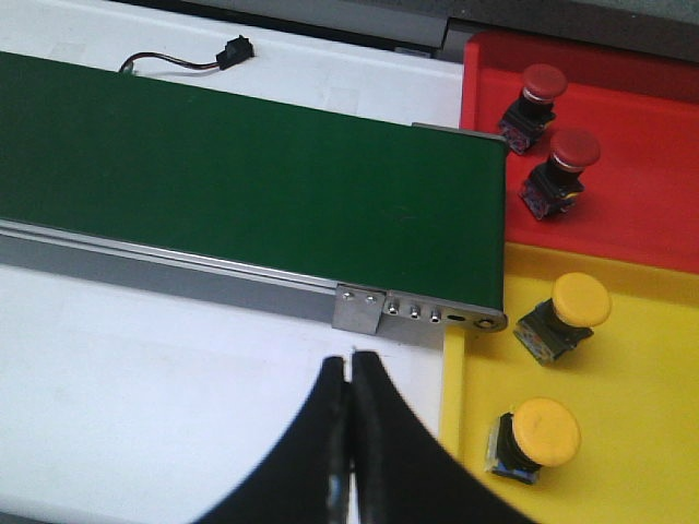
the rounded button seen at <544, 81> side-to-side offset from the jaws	right 16.0 centimeters
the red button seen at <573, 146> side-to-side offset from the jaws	right 16.9 centimeters
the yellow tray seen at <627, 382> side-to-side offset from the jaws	right 20.3 centimeters
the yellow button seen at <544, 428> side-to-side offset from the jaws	right 10.7 centimeters
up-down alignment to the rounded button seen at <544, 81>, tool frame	up 4.4 centimeters
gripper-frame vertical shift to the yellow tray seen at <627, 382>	down 16.2 centimeters
